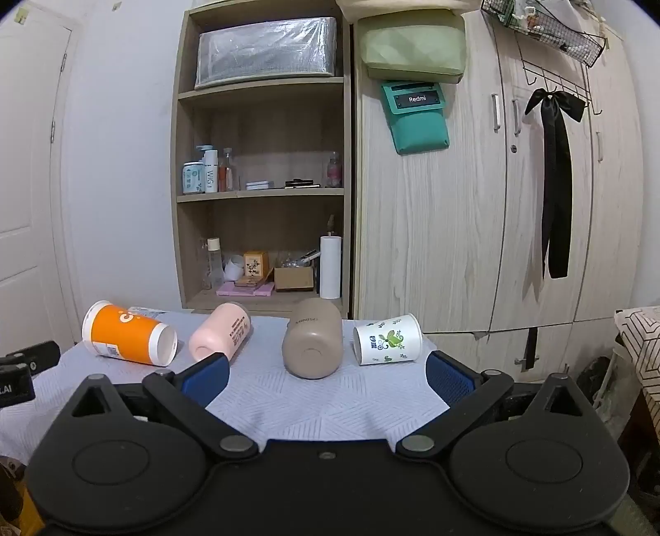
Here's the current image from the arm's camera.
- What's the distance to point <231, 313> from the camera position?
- Point <231, 313> lies at roughly 42.0 centimetres from the camera.
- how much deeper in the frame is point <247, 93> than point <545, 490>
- Depth-wise, point <247, 93> exceeds point <545, 490> by 67.6 centimetres.
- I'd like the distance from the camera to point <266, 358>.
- The camera depth at point <266, 358> is 41.6 centimetres.
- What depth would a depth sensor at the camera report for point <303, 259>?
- From the viewpoint of this photo, point <303, 259> is 98.4 centimetres away.
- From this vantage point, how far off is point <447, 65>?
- The distance from the camera to point <447, 65> is 48.1 centimetres.
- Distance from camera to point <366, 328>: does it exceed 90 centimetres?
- No
